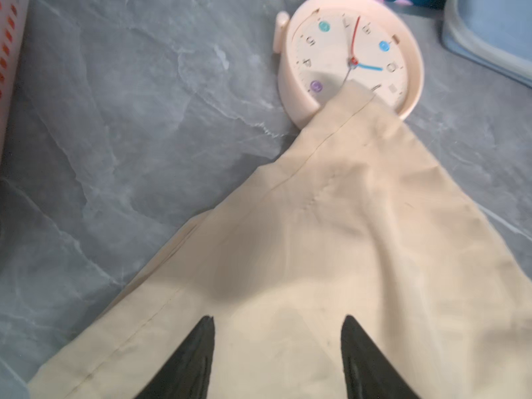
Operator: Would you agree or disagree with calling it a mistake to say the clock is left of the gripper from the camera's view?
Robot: agree
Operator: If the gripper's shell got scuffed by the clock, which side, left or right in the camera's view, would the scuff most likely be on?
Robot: right
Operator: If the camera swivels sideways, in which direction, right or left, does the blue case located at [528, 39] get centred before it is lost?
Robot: right
